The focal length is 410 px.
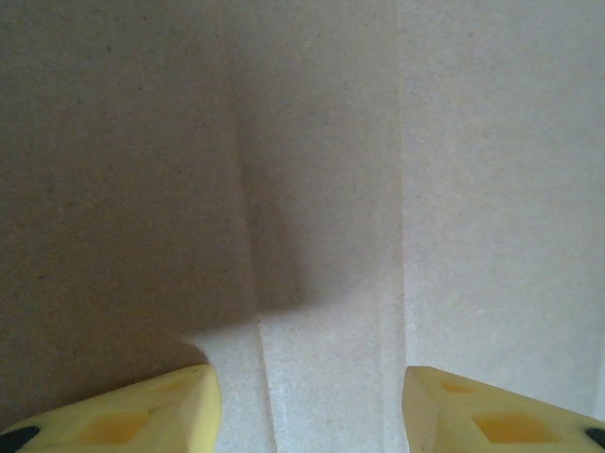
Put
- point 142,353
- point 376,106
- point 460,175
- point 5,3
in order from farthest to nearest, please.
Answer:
point 460,175 > point 376,106 > point 142,353 > point 5,3

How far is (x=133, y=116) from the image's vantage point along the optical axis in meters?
0.077

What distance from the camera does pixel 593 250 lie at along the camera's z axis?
0.717ft

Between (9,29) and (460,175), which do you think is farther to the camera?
(460,175)

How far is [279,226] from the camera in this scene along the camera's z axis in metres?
0.100

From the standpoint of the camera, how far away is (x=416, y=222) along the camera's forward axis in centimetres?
13.0

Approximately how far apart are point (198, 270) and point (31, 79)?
0.152 feet

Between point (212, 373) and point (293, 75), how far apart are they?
0.070 m

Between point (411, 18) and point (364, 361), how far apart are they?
0.333 ft

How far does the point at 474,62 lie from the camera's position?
133mm

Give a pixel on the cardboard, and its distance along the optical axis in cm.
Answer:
(325,245), 11.0 cm

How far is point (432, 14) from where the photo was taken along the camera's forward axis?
0.388ft

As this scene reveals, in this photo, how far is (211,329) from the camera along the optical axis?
94 mm

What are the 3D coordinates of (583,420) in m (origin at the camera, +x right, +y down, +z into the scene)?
(0.046, 0.032, 0.066)

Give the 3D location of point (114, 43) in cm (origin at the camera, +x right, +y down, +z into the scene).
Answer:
(-3.4, -3.3, 7.4)

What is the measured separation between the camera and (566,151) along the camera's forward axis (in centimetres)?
18.0

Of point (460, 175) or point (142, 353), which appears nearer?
point (142, 353)

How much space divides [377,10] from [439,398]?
0.307ft
